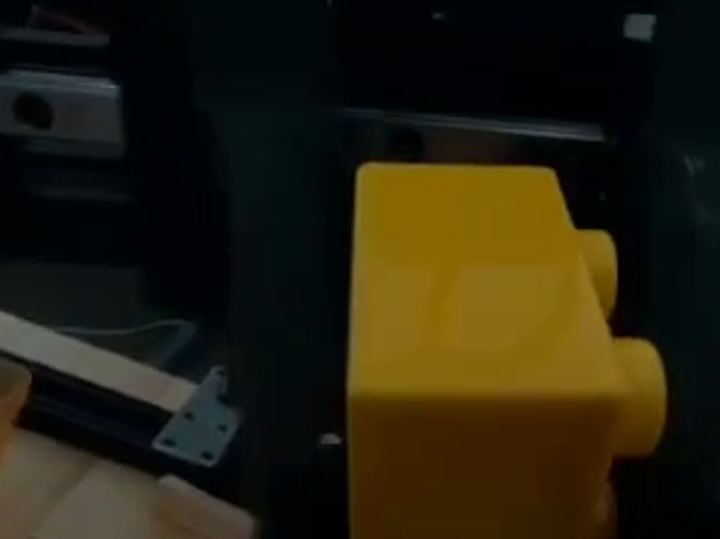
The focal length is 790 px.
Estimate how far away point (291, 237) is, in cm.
8.9
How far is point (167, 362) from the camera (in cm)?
278.1
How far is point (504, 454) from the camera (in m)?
0.063
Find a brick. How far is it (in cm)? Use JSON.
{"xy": [469, 454], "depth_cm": 6.3}
